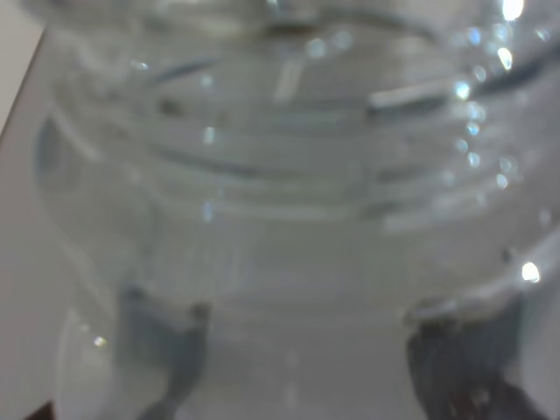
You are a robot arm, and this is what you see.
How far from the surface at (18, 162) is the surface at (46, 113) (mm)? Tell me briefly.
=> Just about 29 millimeters.
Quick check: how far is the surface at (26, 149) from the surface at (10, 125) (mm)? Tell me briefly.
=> approx 15 millimeters
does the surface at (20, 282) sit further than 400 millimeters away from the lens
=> no
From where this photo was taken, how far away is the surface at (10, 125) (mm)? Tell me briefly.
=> About 276 millimeters from the camera.
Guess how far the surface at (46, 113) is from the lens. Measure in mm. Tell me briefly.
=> Maybe 275 millimeters.
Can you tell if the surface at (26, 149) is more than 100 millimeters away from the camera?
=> yes
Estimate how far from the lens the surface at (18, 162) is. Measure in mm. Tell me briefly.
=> 275 millimeters or so.
